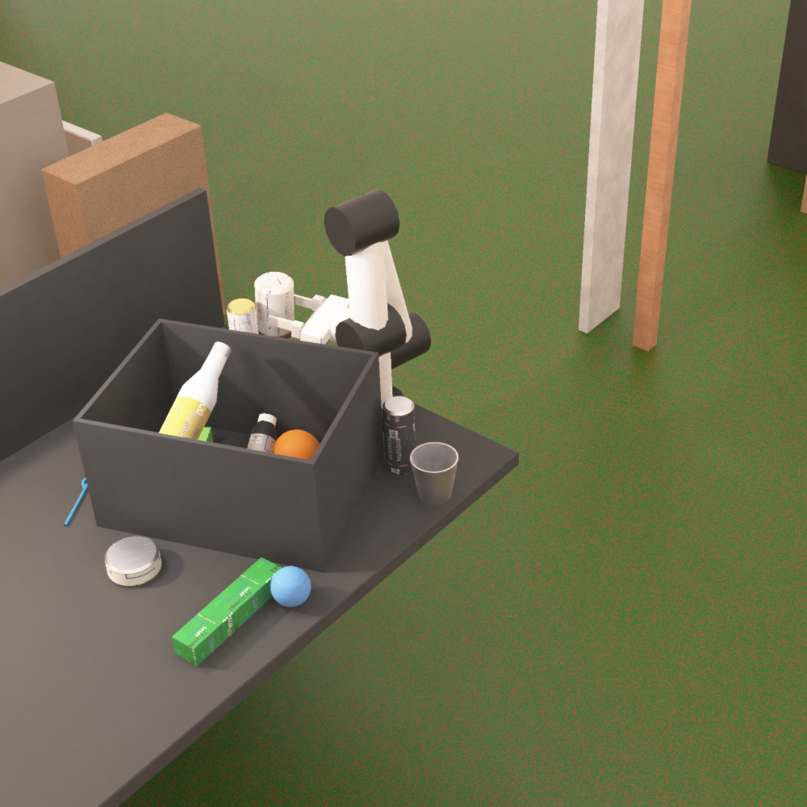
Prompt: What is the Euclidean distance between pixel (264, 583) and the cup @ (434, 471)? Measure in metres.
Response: 0.34

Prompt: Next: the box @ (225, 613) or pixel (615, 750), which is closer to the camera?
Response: box @ (225, 613)

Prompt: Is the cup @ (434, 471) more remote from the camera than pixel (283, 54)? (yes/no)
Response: No.

